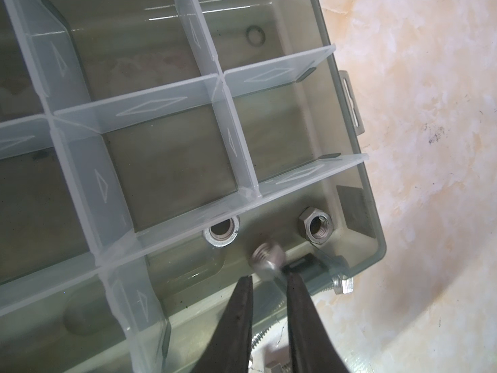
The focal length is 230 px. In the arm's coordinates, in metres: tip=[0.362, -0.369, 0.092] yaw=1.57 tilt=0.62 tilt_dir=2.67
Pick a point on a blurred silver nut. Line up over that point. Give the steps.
Blurred silver nut: at (268, 256)
Spot straight below the gripper: (235, 246)
Gap right in the image ≈ 0.023 m
Gap up in the image ≈ -0.007 m
Image right, in the arm's axes = (cos(yaw), sin(yaw)) = (cos(1.57), sin(1.57)) = (0.001, 1.000)
Image up, in the arm's axes = (-sin(yaw), cos(yaw)) = (-1.000, 0.001)
Move = gap right × image right + gap up × image up = 0.023 × (0.001, 1.000) + (-0.007) × (-1.000, 0.001) = (0.007, 0.023) m
Target = tip + move = (0.362, -0.369) + (0.007, 0.023) = (0.369, -0.346) m
Distance to move = √(0.007² + 0.023²) = 0.024 m
Lined up already (within 0.02 m)? 0.024 ≥ 0.02, so no
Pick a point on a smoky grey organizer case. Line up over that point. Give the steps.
Smoky grey organizer case: at (366, 195)
Spot straight below the gripper: (235, 246)
Gap right in the image ≈ 0.080 m
Gap up in the image ≈ 0.034 m
Image right, in the arm's axes = (cos(yaw), sin(yaw)) = (cos(1.57), sin(1.57)) = (0.001, 1.000)
Image up, in the arm's axes = (-sin(yaw), cos(yaw)) = (-1.000, 0.001)
Move = gap right × image right + gap up × image up = 0.080 × (0.001, 1.000) + 0.034 × (-1.000, 0.001) = (-0.034, 0.080) m
Target = tip + move = (0.362, -0.369) + (-0.034, 0.080) = (0.328, -0.289) m
Distance to move = √((-0.034)² + 0.080²) = 0.087 m
Lined up already (within 0.02 m)? 0.087 ≥ 0.02, so no
